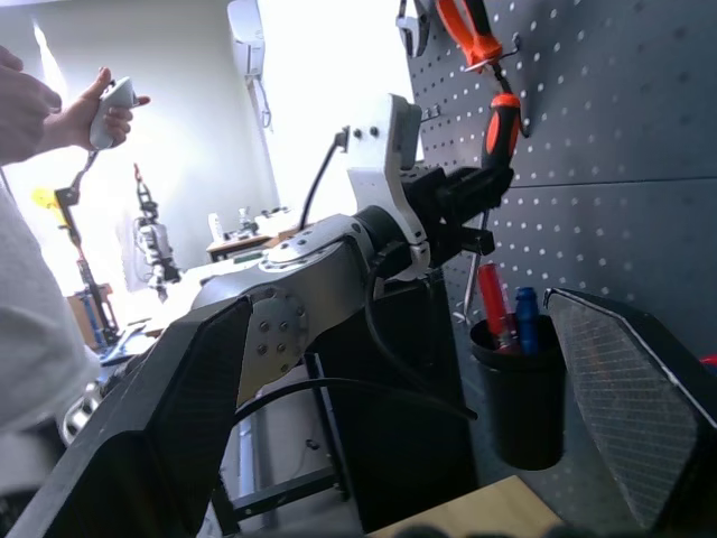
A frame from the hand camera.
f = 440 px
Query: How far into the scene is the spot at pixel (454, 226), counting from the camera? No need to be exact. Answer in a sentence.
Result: The spot at pixel (454, 226) sits 0.30 meters from the camera.
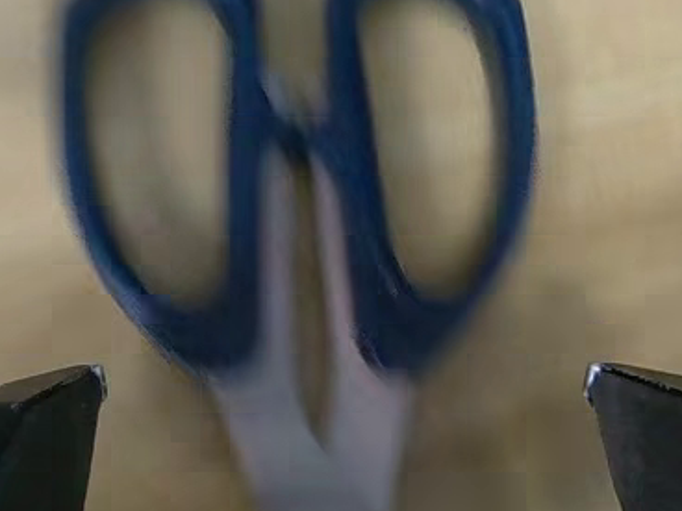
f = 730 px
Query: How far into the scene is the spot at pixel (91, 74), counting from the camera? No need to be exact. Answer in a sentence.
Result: The spot at pixel (91, 74) sits 0.13 meters from the camera.
